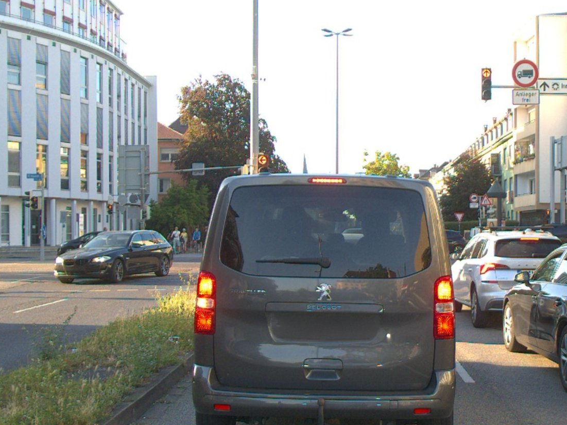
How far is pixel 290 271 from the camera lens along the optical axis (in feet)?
18.1

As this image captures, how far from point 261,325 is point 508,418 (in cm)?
269

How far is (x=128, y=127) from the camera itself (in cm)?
7960

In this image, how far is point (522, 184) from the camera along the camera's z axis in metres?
72.2

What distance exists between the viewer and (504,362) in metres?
9.72

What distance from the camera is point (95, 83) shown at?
70.9 meters

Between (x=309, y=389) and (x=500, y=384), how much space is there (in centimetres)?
366

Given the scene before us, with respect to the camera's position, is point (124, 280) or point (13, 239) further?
point (13, 239)

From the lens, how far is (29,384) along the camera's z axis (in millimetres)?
7197

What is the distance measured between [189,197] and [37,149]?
1766 cm

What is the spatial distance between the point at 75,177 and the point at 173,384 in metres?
62.0

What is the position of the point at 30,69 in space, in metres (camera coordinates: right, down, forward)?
(-18.80, -10.17, 64.14)

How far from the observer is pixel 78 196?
68282 mm

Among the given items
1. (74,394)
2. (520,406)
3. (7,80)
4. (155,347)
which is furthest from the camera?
(7,80)

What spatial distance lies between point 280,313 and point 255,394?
52cm

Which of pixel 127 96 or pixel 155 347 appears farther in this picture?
pixel 127 96

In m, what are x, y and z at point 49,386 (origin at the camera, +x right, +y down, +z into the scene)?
(-1.95, 1.39, 7.13)

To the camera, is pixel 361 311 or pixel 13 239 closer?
pixel 361 311

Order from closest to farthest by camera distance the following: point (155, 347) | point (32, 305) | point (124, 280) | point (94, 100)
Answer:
point (155, 347) → point (32, 305) → point (124, 280) → point (94, 100)

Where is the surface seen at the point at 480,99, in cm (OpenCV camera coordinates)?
(529, -289, 2200)

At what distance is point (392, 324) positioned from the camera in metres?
5.46

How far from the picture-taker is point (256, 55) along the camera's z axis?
21.4 metres

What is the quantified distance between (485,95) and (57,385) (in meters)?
17.3
